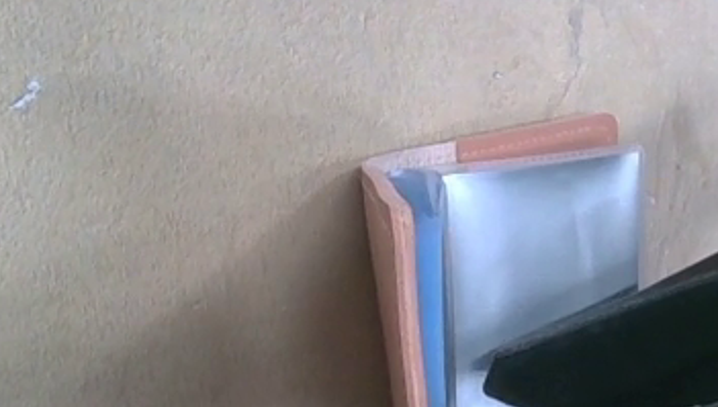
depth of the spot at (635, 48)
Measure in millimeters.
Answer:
269
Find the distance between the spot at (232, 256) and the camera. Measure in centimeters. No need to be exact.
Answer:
18
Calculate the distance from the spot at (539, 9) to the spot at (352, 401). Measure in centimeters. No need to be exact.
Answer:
12
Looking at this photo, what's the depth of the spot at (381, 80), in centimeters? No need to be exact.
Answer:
21
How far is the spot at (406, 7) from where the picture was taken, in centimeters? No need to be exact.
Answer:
21
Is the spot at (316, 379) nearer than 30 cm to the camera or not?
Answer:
yes
